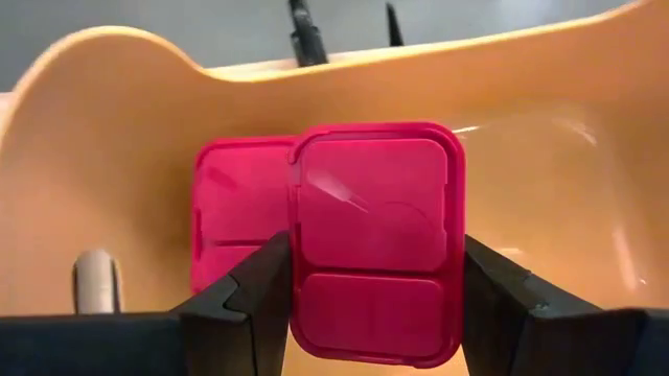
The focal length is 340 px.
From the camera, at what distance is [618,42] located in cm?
14.1

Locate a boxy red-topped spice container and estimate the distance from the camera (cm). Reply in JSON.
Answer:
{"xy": [375, 251], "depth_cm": 8.7}

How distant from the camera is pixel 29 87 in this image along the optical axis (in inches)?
3.49

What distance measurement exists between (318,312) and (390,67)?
93 mm

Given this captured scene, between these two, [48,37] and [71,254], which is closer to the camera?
[71,254]

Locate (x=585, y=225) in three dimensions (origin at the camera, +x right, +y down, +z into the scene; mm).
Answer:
(143, 19, 192)

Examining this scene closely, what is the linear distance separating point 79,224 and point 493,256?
0.123m

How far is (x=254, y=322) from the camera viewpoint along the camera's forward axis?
67 millimetres

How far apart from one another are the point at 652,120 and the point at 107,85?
0.234 m

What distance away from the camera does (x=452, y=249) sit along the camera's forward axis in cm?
8.4

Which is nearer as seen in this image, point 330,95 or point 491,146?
point 330,95

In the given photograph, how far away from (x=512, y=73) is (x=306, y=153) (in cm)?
11.8

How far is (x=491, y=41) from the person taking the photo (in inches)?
5.04

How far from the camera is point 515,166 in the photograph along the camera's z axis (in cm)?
19.6

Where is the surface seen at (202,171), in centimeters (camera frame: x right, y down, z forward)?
(-4.7, -0.7, 11.8)

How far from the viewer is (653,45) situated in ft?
0.462

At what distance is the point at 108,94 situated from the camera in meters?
0.104

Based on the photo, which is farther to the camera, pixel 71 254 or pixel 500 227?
pixel 500 227
